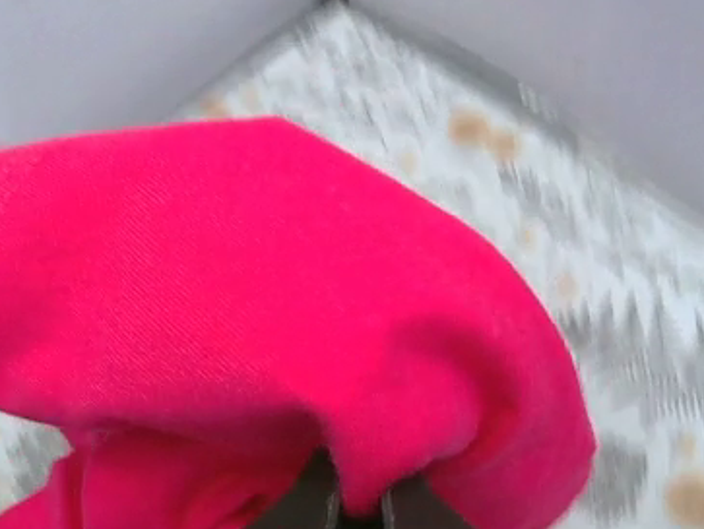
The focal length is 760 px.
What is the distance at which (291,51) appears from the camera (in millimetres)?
835

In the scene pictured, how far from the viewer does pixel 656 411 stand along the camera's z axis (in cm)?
53.4

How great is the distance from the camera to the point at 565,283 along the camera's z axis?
60.9 centimetres

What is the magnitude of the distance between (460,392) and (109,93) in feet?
2.431

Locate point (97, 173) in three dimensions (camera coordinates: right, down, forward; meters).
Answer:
(-0.042, -0.015, 0.130)

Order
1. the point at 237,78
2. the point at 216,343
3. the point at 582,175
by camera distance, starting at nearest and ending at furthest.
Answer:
the point at 216,343, the point at 582,175, the point at 237,78

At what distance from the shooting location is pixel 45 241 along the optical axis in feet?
0.410

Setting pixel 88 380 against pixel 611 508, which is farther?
pixel 611 508

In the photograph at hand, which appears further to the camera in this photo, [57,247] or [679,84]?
[679,84]

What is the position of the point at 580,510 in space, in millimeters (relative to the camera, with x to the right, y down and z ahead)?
(157, 168, 503)

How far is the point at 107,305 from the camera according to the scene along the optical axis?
122 mm

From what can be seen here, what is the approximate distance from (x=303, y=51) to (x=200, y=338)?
752 mm

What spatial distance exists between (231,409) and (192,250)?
2.7 cm

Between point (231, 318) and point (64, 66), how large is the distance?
2.289ft

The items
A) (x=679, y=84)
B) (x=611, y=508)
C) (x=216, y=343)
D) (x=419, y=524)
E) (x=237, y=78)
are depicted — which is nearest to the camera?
(x=419, y=524)

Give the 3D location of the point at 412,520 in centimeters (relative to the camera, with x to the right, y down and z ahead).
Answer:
(0.8, 3.2, 9.4)

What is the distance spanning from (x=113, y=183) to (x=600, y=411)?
1.580 feet

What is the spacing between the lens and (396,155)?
72.1 centimetres

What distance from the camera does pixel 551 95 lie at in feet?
2.294

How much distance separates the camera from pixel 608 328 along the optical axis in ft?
1.900

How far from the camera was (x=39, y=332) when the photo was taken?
0.123 m

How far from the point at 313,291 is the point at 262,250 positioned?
1.1cm
